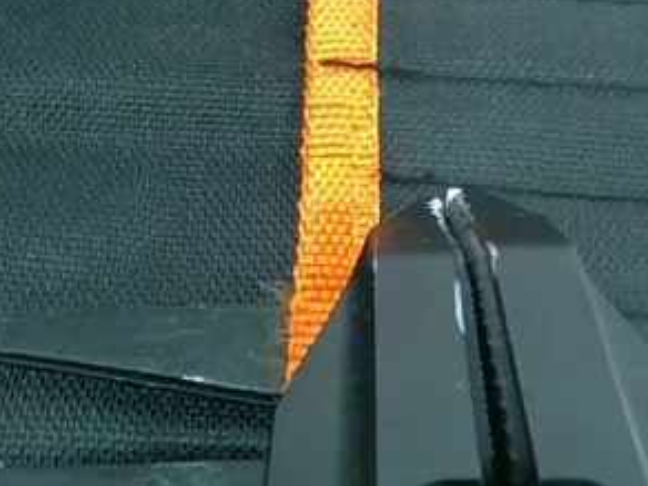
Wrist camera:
Weighing the spot at pixel (382, 114) against the spot at pixel (240, 458) for camera distance, the nearer is the spot at pixel (240, 458).
Measured in 3D, the distance from the spot at pixel (460, 227) to the spot at pixel (451, 109) is 3.6 cm.
The 3D distance between the spot at pixel (3, 478) and the spot at pixel (382, 114) comes to 6.0 cm.
The distance of the spot at pixel (262, 156) from the spot at pixel (578, 109) is about 4.2 cm.
From the viewpoint of this photo, the spot at pixel (578, 109) is 11.4 cm away.
The range from the camera to the spot at pixel (262, 156) is 11.3 cm.
In the depth comparison of the spot at pixel (451, 109) and the spot at pixel (460, 227), the closer one is the spot at pixel (460, 227).
Measured from the camera, the spot at pixel (3, 478) is 8.8 cm away.
